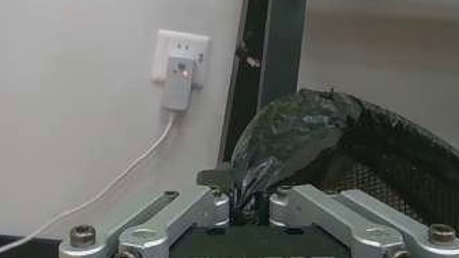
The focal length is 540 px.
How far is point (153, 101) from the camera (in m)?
0.890
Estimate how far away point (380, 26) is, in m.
0.916
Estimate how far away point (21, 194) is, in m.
0.886
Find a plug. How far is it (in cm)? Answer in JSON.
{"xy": [179, 68], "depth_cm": 85.3}
